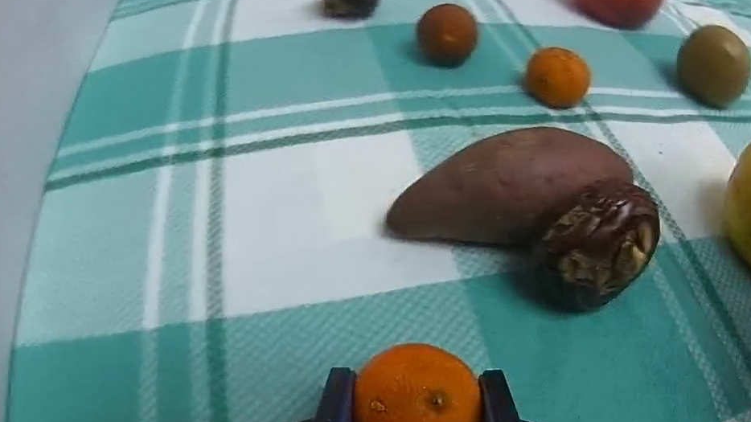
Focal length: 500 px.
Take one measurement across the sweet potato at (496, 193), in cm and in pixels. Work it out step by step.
True size ~ 6.9 cm
Opposite edges: (419, 239), (590, 138)
Size in the image = sqrt((590 - 419)**2 + (239 - 138)**2) = 199 px
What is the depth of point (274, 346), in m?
0.142
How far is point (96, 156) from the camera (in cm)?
18.7
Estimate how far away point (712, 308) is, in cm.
16.0
